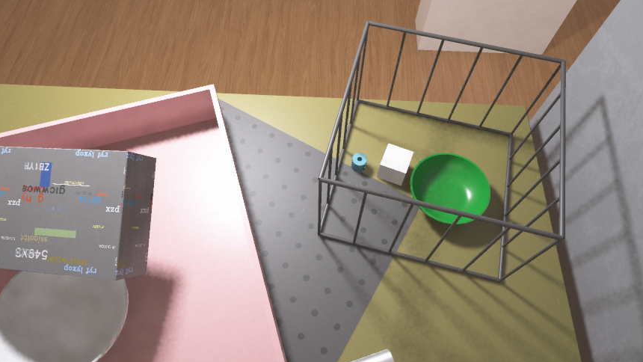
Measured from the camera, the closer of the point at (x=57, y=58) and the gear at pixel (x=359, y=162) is the gear at pixel (x=359, y=162).
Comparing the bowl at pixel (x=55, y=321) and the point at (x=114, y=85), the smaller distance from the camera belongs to the bowl at pixel (x=55, y=321).
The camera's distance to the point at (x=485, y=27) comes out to 190.9 cm.
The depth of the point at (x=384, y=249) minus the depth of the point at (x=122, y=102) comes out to -12.3 cm.
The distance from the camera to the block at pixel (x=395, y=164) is 63.7 cm.
